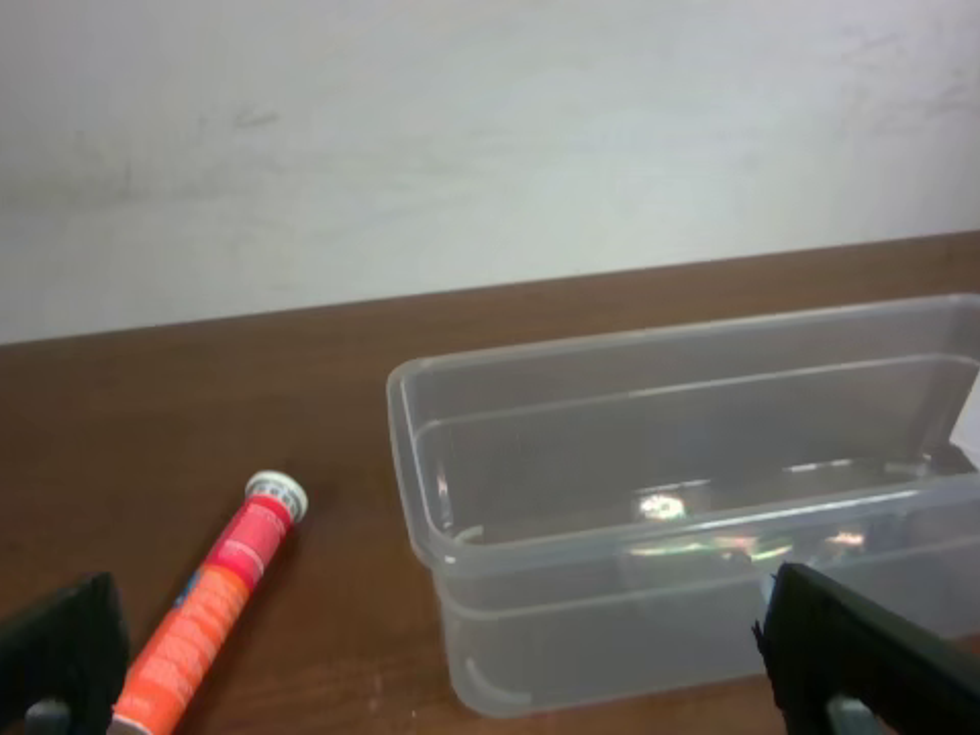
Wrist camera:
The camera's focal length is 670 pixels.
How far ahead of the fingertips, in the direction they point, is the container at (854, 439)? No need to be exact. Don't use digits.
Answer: twenty-five centimetres
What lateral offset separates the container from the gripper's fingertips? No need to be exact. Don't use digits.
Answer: right: twenty-three centimetres
